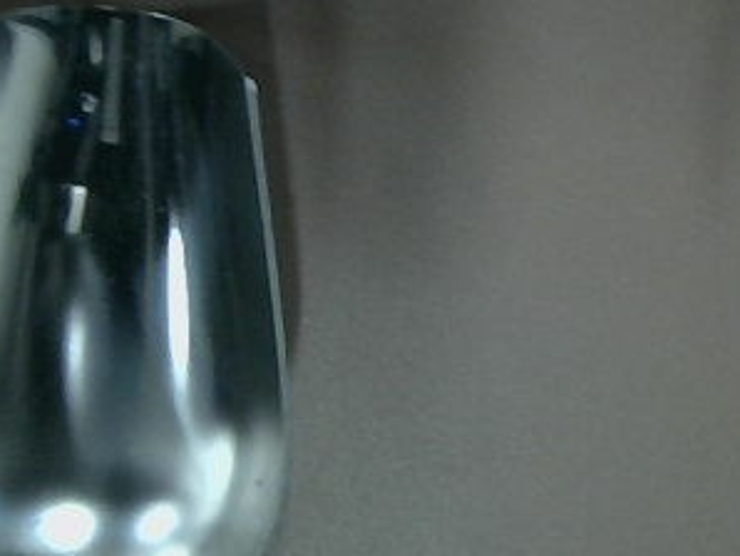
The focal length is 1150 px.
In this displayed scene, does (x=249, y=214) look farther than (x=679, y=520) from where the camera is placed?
No

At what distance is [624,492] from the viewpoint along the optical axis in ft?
1.000

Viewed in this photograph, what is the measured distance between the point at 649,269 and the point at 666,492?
0.062 m

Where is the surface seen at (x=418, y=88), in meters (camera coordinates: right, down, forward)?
(0.012, -0.047, 0.284)

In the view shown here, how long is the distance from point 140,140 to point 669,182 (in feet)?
0.426

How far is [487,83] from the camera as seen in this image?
28.4 cm

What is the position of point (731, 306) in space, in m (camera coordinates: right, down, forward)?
(0.095, 0.008, 0.295)

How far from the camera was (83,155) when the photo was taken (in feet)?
0.883

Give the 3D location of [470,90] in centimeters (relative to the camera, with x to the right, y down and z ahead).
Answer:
(2.5, -4.7, 28.4)

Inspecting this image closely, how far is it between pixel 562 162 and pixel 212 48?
0.089 metres

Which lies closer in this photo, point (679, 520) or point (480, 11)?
point (480, 11)

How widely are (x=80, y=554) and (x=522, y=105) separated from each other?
14.8 cm

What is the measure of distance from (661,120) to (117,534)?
0.542ft

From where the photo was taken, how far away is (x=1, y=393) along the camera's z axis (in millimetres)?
268

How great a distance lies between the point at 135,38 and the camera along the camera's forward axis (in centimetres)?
27.5

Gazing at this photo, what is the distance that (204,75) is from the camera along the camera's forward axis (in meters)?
0.275

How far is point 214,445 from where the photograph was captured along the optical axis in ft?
0.926

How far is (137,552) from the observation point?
277 mm

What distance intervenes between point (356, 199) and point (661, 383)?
0.309ft

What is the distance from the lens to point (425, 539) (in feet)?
1.006
